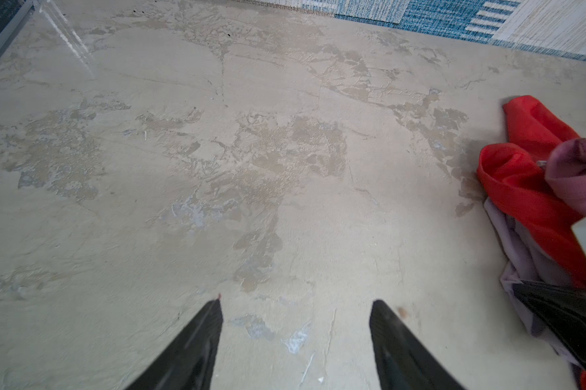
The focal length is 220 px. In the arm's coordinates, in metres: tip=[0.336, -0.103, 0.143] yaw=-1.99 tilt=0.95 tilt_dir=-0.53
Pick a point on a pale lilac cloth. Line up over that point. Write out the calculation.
Pale lilac cloth: pixel (530, 266)
Going straight down, the gripper lands at: (272, 312)
Gap right in the picture: about 0.291 m
Gap up in the picture: about 0.041 m
Picture right, in the arm's axes = (cos(yaw), sin(yaw)) = (cos(-1.99), sin(-1.99)) = (-0.407, -0.913)
Picture up, in the arm's axes = (-sin(yaw), cos(yaw)) = (0.913, -0.407)
Move = gap right * picture right + gap up * picture up = 0.291 * (-0.407, -0.913) + 0.041 * (0.913, -0.407) = (-0.081, -0.282) m
New position = tip + move = (0.336, -0.103) + (-0.081, -0.282) = (0.255, -0.385) m
Length of the move = sqrt((-0.081)^2 + (-0.282)^2) = 0.293 m
Lined up already (within 0.02 m)? 0.293 >= 0.02, so no
